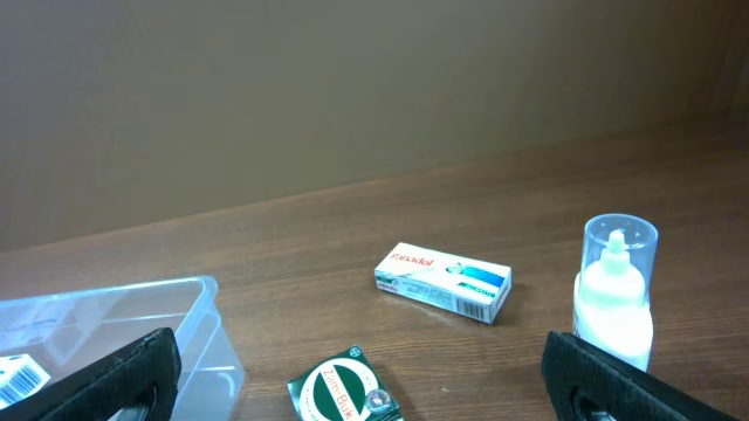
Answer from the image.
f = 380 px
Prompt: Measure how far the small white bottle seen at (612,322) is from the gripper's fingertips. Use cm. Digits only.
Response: 15

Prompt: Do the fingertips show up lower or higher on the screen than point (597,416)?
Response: higher

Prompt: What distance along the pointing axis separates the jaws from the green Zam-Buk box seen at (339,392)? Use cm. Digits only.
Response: 11

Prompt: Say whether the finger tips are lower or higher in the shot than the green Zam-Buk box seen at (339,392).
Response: higher

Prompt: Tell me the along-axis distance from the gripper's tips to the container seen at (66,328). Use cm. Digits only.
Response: 20

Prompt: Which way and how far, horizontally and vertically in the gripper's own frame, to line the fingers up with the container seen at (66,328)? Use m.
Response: 0.29 to the left, 0.18 down

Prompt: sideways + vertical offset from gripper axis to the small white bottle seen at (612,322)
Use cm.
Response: 12 to the right, 5 down

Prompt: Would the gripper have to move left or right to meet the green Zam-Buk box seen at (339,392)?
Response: left

